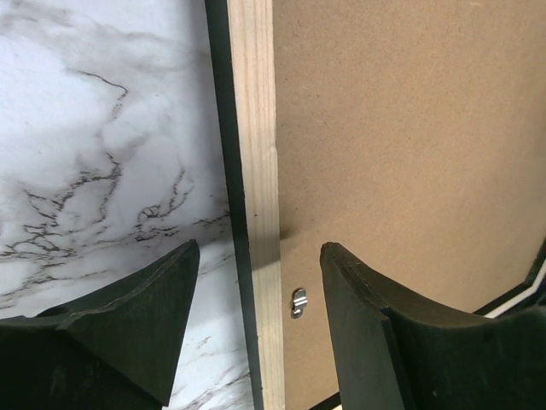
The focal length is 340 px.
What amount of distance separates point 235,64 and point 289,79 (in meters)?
0.031

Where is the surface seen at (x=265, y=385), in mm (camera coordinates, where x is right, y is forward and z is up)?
(-6, 201, -107)

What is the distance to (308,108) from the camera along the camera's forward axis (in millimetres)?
142

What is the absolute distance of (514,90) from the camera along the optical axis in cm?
21.2

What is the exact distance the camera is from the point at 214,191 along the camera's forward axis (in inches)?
5.69

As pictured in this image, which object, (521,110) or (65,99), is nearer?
(65,99)

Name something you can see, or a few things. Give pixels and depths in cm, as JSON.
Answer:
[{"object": "board", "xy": [409, 128], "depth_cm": 17.9}]

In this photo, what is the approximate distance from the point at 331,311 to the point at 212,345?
9.5 centimetres

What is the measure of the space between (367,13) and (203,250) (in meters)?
0.125

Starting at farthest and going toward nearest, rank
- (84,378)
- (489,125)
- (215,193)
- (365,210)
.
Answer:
(489,125), (365,210), (215,193), (84,378)

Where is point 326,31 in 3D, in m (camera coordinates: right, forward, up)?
(0.020, 0.131, 0.070)

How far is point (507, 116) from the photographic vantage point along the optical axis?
0.721ft

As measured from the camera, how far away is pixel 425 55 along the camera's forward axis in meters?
0.162

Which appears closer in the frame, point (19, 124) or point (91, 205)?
point (19, 124)

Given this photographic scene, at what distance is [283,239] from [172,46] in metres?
0.097

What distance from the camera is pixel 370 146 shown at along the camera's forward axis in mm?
170

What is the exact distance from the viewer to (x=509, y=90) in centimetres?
20.8

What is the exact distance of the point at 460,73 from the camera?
180mm
